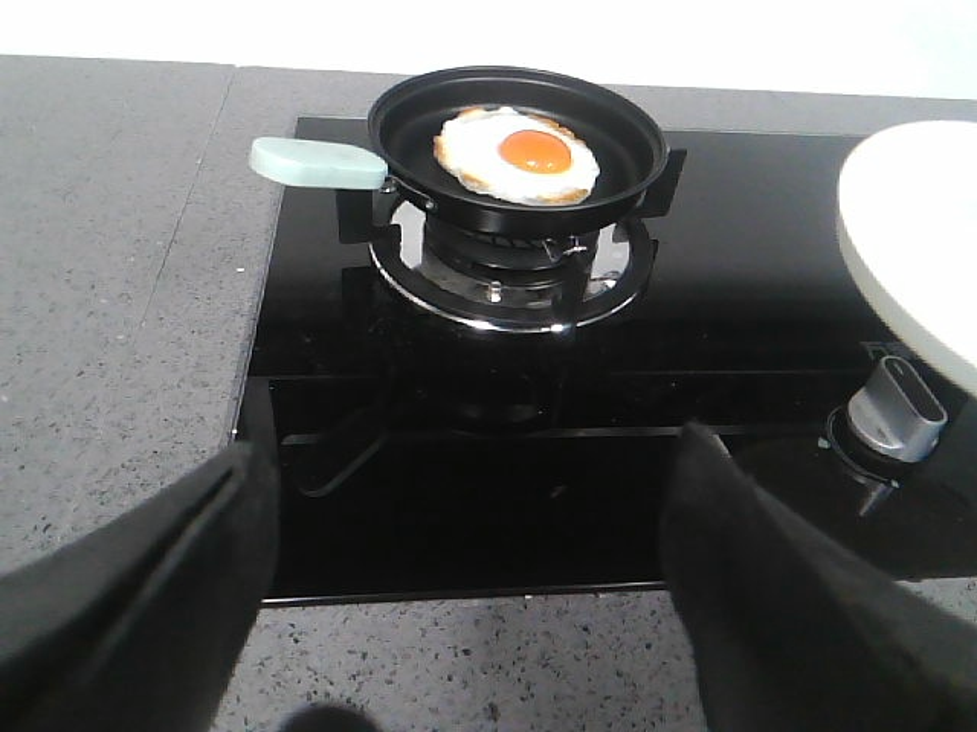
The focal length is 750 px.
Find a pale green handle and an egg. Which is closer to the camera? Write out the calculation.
Pale green handle: pixel (307, 163), depth ≈ 31.7 cm
Egg: pixel (510, 156), depth ≈ 41.4 cm
Comparison: 31.7 < 41.4
Answer: pale green handle
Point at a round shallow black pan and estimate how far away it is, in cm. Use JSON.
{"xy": [626, 141], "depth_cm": 44.0}
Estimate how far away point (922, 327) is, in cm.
27.0
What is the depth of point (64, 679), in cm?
6.4
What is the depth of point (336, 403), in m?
0.367
